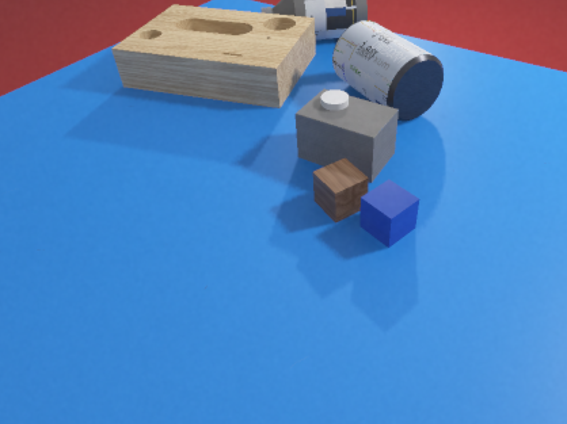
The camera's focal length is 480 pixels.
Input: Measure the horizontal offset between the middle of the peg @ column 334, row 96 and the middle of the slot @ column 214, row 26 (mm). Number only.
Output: 235
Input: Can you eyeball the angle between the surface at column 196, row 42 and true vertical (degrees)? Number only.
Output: 90
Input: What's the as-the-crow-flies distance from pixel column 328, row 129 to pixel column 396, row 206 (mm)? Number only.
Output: 101
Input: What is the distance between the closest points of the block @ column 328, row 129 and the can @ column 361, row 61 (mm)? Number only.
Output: 31
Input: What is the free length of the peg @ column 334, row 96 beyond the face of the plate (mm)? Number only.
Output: 7
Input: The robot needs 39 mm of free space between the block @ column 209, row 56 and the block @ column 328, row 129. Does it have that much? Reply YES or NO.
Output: YES.
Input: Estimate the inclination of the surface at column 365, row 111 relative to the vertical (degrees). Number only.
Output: 90
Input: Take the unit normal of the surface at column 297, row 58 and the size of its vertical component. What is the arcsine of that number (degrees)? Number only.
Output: 0
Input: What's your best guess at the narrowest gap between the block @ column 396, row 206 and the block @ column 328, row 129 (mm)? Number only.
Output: 34
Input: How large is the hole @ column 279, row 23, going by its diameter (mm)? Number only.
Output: 41
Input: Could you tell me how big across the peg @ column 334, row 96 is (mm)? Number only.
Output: 26
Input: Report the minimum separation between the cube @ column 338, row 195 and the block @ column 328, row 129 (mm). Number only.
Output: 16
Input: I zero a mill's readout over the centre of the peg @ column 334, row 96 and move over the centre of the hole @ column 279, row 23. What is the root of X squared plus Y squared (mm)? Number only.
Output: 201
